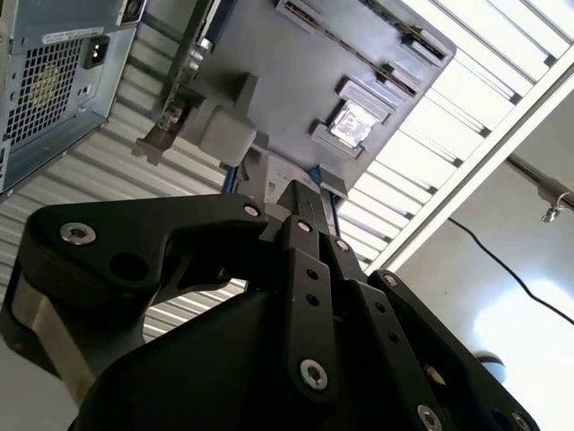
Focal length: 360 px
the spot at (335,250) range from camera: 4.8 in
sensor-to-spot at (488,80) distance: 13.2 in
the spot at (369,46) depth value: 12.2 in
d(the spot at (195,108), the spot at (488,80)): 10.9 in
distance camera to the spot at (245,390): 2.4 in
